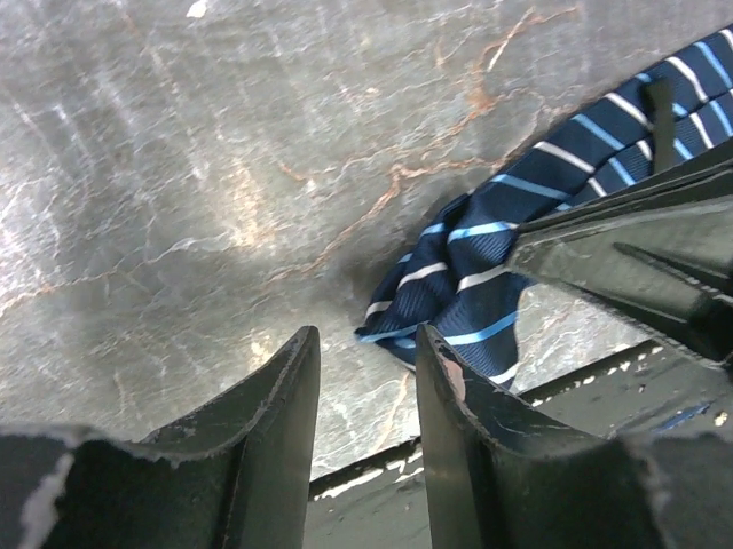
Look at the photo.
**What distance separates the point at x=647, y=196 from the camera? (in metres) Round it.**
0.16

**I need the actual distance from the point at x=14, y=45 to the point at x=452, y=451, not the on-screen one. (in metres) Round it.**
0.13

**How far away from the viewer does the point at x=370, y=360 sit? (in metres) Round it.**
0.19

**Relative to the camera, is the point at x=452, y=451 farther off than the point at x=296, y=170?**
No.

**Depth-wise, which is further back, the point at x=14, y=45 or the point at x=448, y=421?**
point at x=14, y=45

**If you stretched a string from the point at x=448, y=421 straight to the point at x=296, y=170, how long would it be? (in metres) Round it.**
0.10

